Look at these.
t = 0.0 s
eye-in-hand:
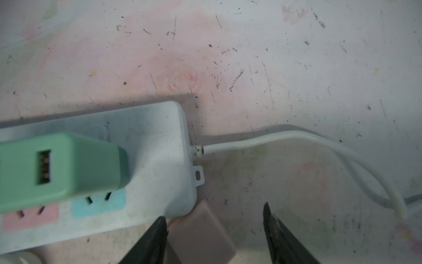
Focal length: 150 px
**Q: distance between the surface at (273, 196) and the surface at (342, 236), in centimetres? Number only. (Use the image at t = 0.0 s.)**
6.7

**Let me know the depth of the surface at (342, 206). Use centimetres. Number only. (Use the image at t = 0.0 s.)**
13.4

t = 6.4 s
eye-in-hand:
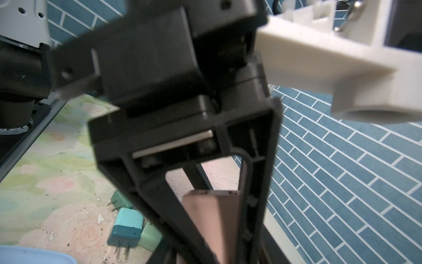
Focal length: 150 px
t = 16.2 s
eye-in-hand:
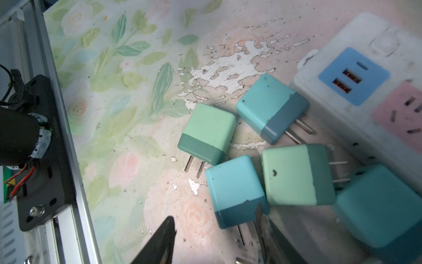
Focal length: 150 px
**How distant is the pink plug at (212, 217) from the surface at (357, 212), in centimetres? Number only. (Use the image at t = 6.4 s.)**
61.9

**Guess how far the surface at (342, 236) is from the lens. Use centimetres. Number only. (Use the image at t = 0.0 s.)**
12.9

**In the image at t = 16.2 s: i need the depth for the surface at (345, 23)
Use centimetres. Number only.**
15.3

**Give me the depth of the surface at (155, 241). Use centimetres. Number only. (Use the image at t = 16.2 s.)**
7.1

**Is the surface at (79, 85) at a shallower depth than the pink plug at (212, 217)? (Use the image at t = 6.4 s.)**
Yes

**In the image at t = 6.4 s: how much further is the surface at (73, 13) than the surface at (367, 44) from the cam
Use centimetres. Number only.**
37.9

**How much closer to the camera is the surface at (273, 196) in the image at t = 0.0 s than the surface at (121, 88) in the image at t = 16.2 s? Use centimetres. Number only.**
6.7

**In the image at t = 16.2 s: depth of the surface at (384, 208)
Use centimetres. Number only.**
9.3

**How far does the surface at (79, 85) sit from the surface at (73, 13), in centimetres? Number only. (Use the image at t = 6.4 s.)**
63.8

